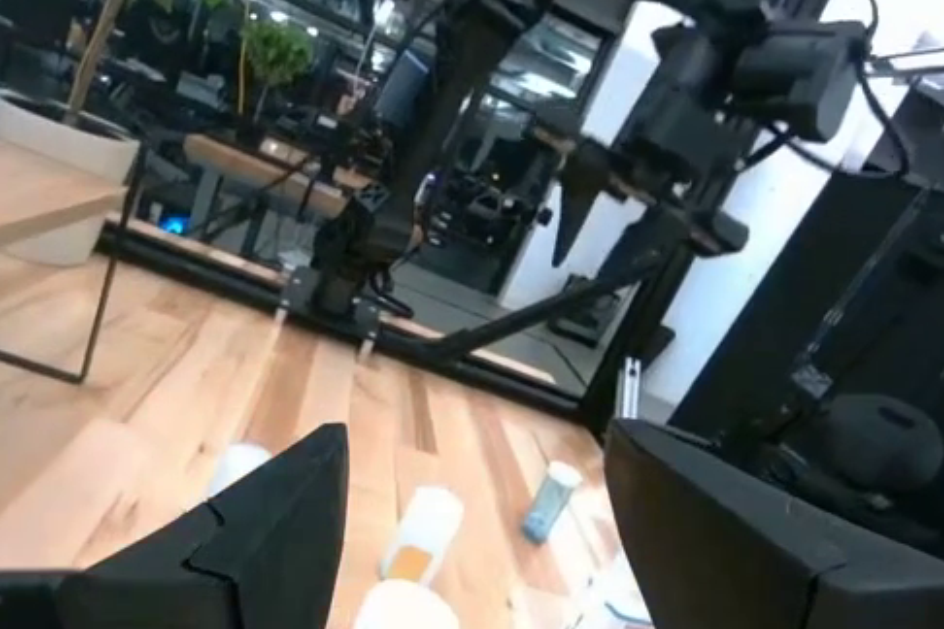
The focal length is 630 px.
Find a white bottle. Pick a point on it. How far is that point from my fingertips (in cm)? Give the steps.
Where the fingertips would meet: pixel (476, 450), depth ≈ 11.0 cm
White bottle: pixel (432, 521), depth ≈ 36.4 cm
Forward = object depth − fingertip depth = 36.4 − 11.0 = 25.4 cm
Right of the fingertips ≈ -0.2 cm
Down from the fingertips ≈ 8.5 cm
Distance = √(forward² + right² + down²) = √(25.4² + (-0.2)² + 8.5²) = 26.8 cm
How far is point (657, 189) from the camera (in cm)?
45.1
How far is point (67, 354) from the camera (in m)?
0.474
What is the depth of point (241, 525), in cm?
6.8
